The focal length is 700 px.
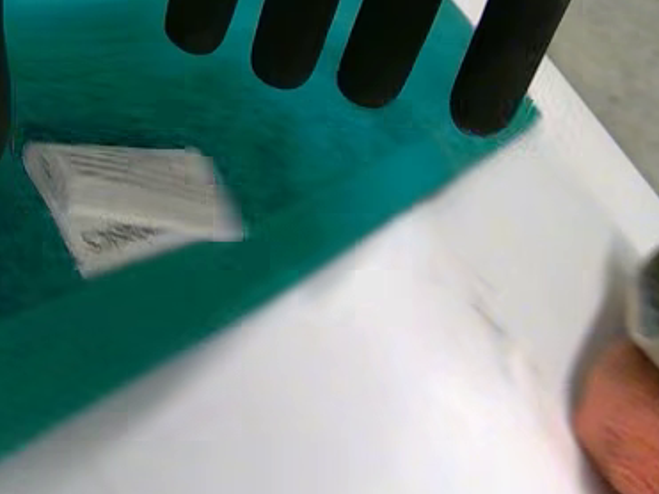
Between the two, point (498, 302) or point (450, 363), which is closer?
point (450, 363)

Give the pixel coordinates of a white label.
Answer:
[132, 205]

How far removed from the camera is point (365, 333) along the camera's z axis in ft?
0.633

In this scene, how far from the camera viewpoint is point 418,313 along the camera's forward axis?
0.714 feet

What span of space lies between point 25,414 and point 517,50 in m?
0.107

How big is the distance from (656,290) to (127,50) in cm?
24.7

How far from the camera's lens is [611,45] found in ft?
1.872

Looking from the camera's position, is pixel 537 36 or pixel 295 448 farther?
pixel 295 448

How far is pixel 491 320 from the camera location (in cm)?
24.9

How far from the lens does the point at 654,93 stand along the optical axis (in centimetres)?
57.0

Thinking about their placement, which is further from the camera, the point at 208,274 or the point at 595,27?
the point at 595,27

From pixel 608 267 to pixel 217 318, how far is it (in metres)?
0.271

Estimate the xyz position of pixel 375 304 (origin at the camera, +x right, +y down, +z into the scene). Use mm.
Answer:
(12, 16, 203)

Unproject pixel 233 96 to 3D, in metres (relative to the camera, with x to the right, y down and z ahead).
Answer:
(-0.028, -0.044, 0.200)

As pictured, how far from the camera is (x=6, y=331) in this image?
11.7 centimetres

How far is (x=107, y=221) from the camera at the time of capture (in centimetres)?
14.4

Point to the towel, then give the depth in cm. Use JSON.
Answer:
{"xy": [102, 25], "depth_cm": 17.4}

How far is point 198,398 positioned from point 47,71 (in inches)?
3.23

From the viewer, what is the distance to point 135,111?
169mm
